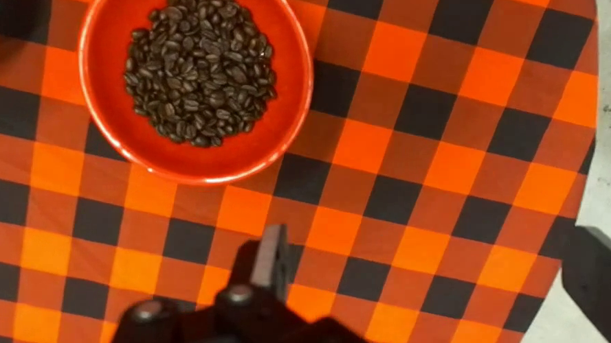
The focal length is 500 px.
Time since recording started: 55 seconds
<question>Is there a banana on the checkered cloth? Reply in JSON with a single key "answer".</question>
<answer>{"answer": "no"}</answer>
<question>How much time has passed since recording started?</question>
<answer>55 seconds</answer>
<question>Which is at a greater distance from the camera, point (90, 70) or point (500, 289)?</question>
<answer>point (500, 289)</answer>
<question>Length of the straight line joining the beans @ (201, 68) and point (467, 123)? No need to be exact.</question>
<answer>22 centimetres</answer>
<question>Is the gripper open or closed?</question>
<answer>The gripper appears to be open.</answer>
<question>What's the z-distance of the beans @ (201, 68) from the camera? No need to be exact.</question>
<answer>39 centimetres</answer>
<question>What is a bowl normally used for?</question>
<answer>A bowl is normally used for holding food or other loose items.</answer>
